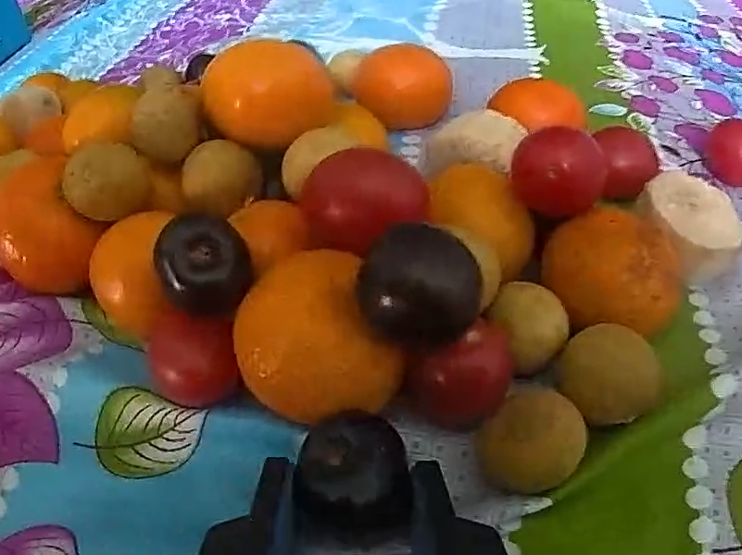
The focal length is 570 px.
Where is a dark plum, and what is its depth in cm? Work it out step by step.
Location: (352, 469)
Opposite edges: (353, 413), (353, 532)
Span in pixels = 532 - 413 = 119 px
Physical span ≈ 2.5 cm
Depth = focal length · physical span / span in pixels = 570 · 2.5 / 119 = 12.0 cm
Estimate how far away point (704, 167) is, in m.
0.198
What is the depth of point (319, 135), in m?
0.157
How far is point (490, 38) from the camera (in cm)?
28.0
